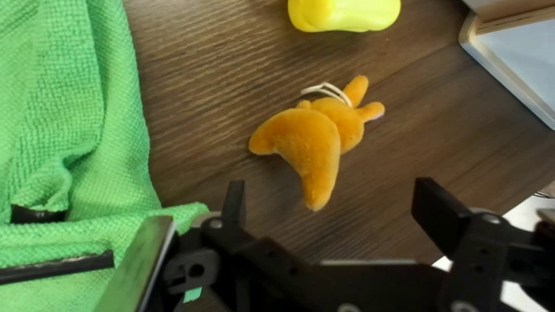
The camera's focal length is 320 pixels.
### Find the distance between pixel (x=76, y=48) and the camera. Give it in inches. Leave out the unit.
5.5

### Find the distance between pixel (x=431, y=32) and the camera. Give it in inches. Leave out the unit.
9.0

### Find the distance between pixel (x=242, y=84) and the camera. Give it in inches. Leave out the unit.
7.4

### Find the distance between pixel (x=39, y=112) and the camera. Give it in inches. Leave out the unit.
5.7

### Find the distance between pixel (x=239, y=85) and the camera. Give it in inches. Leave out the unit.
7.4

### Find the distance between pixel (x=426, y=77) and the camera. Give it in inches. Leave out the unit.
9.2

